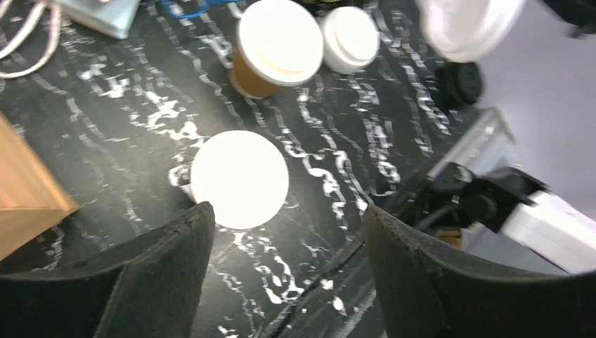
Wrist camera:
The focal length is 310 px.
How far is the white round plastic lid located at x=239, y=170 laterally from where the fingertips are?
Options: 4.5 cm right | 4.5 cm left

4.5 cm left

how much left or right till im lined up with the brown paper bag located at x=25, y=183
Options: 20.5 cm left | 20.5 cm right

20.5 cm left

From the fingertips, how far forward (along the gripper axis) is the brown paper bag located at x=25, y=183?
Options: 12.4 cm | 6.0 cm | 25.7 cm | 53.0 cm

6.0 cm

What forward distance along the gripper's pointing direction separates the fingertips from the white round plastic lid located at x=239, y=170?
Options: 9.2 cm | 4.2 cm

9.2 cm

